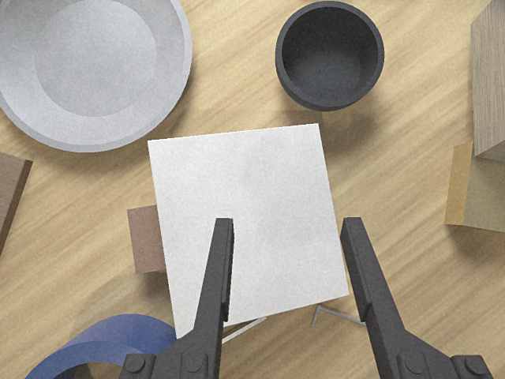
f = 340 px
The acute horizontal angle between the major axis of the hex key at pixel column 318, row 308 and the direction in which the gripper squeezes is 20 degrees.
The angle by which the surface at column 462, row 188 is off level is 90 degrees.
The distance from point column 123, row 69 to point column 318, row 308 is 21.2 cm.
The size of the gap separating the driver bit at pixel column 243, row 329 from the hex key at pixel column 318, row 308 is 2.9 cm.
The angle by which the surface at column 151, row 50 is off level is 0 degrees.
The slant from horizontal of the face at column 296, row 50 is 0 degrees.
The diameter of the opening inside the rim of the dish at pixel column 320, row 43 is 6.1 cm.
